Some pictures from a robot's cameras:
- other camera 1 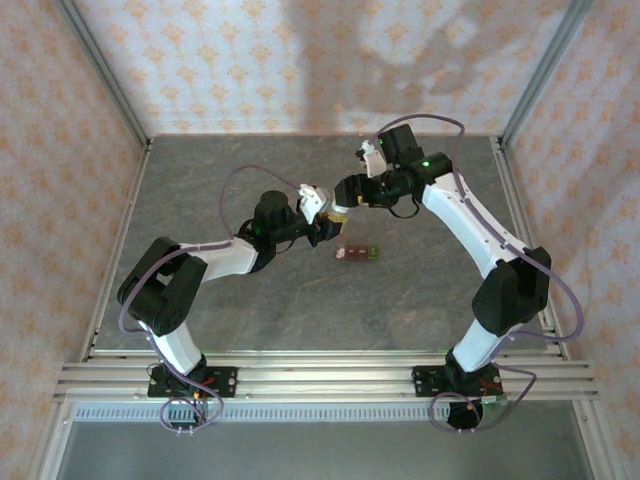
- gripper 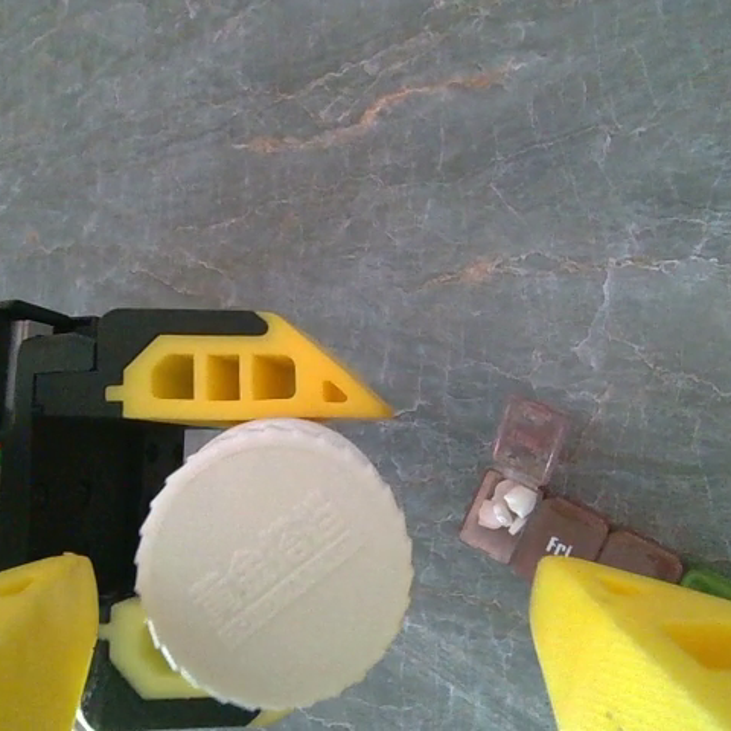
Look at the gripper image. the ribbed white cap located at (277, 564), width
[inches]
1.6
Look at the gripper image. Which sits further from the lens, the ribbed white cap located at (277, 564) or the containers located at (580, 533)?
containers
